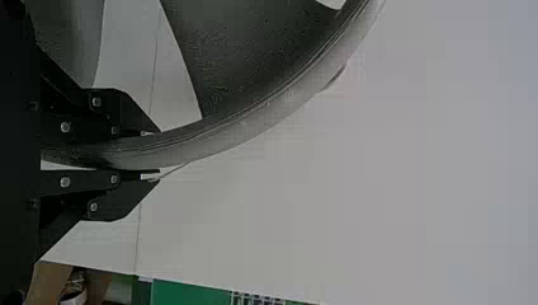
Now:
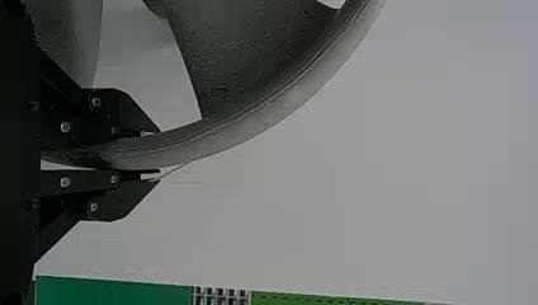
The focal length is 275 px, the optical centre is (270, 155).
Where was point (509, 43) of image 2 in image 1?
out of view
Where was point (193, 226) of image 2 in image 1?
[292, 248]
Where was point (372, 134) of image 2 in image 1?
[454, 178]
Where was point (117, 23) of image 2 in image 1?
hidden
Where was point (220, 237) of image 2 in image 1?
[314, 258]
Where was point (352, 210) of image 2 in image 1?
[432, 243]
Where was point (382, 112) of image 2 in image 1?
[465, 159]
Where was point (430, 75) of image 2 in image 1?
[512, 128]
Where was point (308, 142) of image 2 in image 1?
[397, 183]
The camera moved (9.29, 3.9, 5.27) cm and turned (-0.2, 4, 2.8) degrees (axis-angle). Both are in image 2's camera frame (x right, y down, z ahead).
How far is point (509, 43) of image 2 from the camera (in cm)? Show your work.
In image 1: out of view, so can't triangulate
Depth ≈ 29.2 cm
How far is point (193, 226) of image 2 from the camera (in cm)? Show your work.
In image 1: (292, 248)
Lens distortion: small
Corrected for the turn = (292, 248) rotated by (0.2, -4, -2.8) degrees = (277, 246)
Shift in x = 277 − 193 = 84 px
Pixels from centre = 277 − 270 = 7 px
Depth = (focal length × move right − pixels from centre × move ahead) / shift = (275 × 9.29 − 7 × 5.27) / 84 = (2554.75 − 36.89) / 84 = 2517.86 / 84 = 30.0 cm
